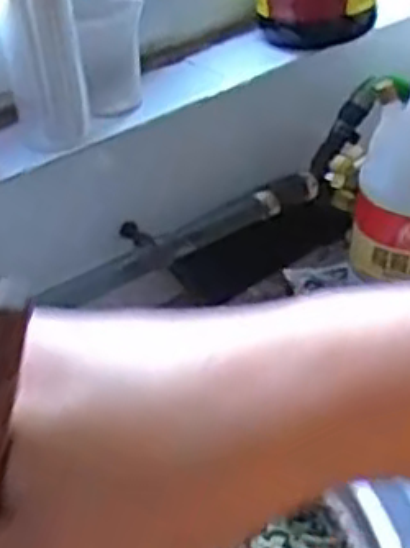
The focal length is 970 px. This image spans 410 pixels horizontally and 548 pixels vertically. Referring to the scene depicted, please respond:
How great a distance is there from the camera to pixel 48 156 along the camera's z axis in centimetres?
75.3

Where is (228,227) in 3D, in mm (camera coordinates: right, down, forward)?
(19, -39, 819)

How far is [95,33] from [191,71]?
0.429ft

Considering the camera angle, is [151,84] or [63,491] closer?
[63,491]

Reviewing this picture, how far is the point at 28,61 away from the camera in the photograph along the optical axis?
2.412ft

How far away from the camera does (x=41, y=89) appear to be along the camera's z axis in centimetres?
74.5

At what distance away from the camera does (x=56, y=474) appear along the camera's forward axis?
0.186m

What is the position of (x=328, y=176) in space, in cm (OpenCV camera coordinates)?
(10.6, -8.5, 85.5)

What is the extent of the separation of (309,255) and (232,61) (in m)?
0.192

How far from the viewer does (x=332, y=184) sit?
857mm

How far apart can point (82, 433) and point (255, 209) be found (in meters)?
0.645

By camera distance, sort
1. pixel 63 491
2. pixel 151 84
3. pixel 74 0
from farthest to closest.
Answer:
1. pixel 151 84
2. pixel 74 0
3. pixel 63 491

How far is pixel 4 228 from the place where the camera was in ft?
2.361

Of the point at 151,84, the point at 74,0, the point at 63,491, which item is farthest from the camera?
the point at 151,84

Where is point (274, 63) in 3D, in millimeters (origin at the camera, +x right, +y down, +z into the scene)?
(60, -184, 853)

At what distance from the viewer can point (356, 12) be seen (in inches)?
33.82

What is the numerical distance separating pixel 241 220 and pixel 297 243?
0.332ft

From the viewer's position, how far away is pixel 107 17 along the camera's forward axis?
75.3 centimetres

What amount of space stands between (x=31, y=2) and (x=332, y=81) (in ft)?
0.956

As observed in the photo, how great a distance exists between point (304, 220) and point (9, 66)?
1.015 ft

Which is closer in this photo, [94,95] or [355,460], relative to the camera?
[355,460]

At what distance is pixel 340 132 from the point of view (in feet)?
2.769

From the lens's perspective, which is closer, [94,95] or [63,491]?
[63,491]
